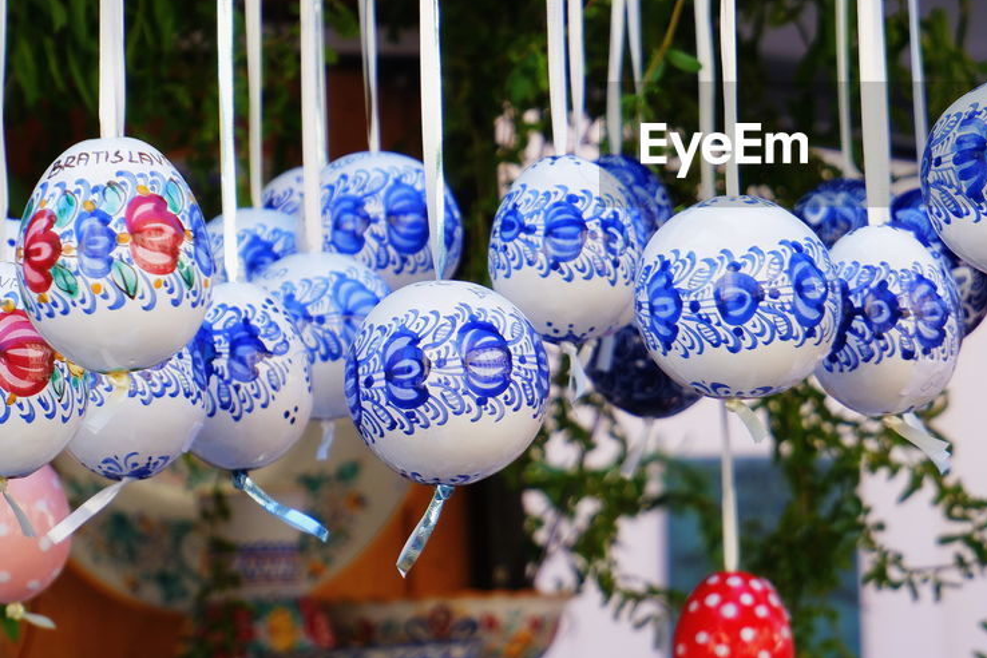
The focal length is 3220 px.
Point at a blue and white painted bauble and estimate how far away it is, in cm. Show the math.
Position in the image: (115, 256)
Edges: (102, 139), (127, 368)
Size in pixels = sqrt((127 - 102)^2 + (368 - 139)^2) = 230 px
Physical size ≈ 7.1 cm
Distance = focal length * physical size / size in pixels = 3220 * 7.1 / 230 = 99.4 cm
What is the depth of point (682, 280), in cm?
106.2
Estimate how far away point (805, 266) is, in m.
1.065
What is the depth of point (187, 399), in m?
1.062
